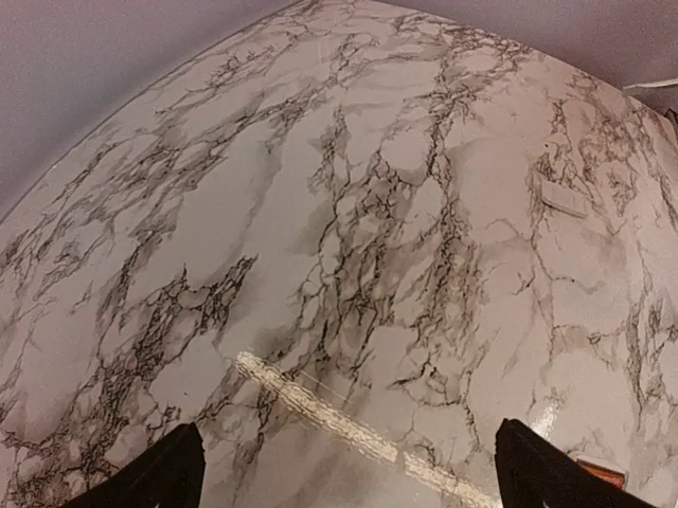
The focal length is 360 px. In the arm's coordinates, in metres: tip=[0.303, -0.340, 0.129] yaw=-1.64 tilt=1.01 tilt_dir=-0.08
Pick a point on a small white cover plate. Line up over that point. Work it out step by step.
Small white cover plate: pixel (564, 198)
Spot straight below the gripper: (348, 462)
Gap right in the image ≈ 0.205 m
Gap up in the image ≈ 0.201 m
Image right, in the arm's axes = (cos(yaw), sin(yaw)) = (cos(-1.64), sin(-1.64)) = (-0.069, -0.998)
Image up, in the arm's axes = (-sin(yaw), cos(yaw)) = (0.998, -0.069)
Move = gap right × image right + gap up × image up = 0.205 × (-0.069, -0.998) + 0.201 × (0.998, -0.069) = (0.186, -0.218) m
Goal = tip + move = (0.303, -0.340) + (0.186, -0.218) = (0.489, -0.558) m
Length of the move = √(0.186² + (-0.218)²) = 0.287 m
Lined up to begin with (within 0.02 m)? 0.287 ≥ 0.02, so no
